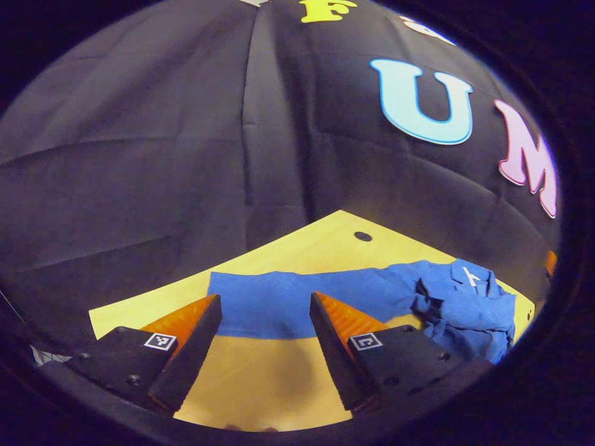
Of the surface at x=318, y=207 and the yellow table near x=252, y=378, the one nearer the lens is the yellow table near x=252, y=378.
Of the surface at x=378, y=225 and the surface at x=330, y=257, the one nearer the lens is the surface at x=330, y=257.
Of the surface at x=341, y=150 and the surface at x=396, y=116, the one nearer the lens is the surface at x=396, y=116.
